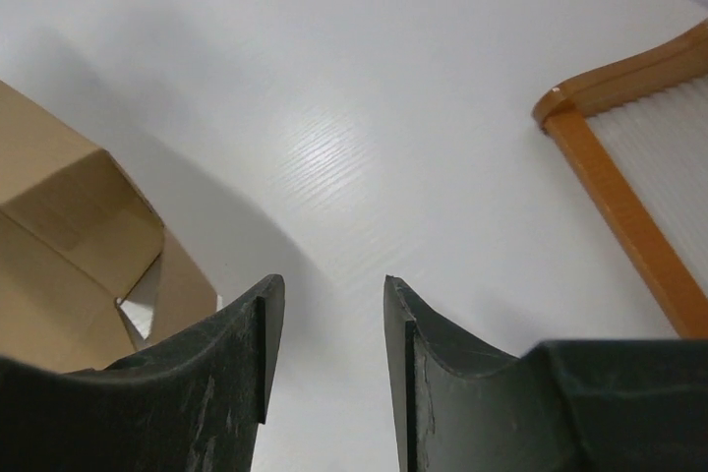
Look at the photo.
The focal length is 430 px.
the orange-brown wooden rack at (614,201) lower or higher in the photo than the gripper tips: higher
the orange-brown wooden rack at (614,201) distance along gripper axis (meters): 0.09
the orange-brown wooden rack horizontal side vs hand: right
